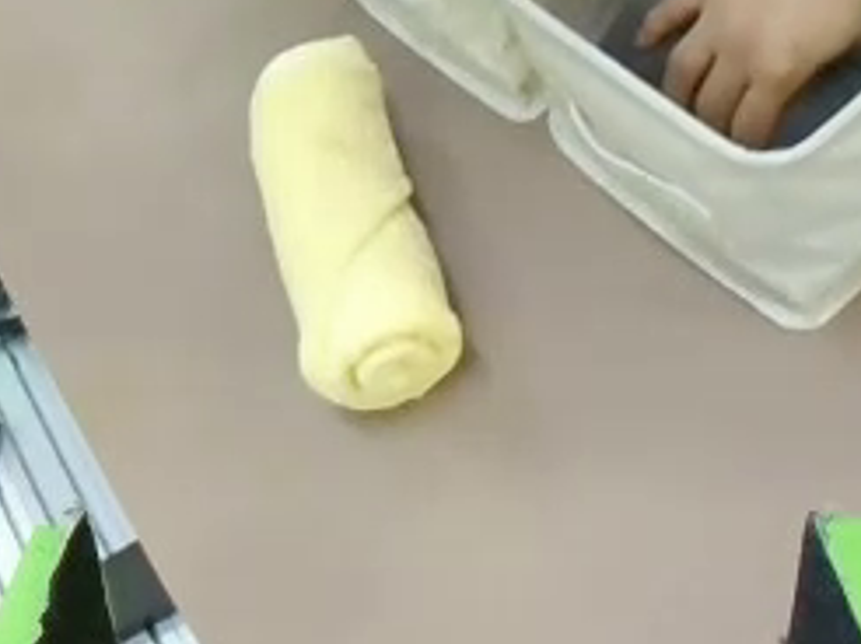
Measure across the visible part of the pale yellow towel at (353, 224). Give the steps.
Real span ≈ 7.6 cm
Endpoints: (276, 249), (410, 207)
Span in pixels = √((410 - 276)² + (249 - 207)²) = 140 px
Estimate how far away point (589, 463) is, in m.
0.620
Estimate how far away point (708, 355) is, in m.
0.631
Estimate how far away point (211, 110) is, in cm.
87.6
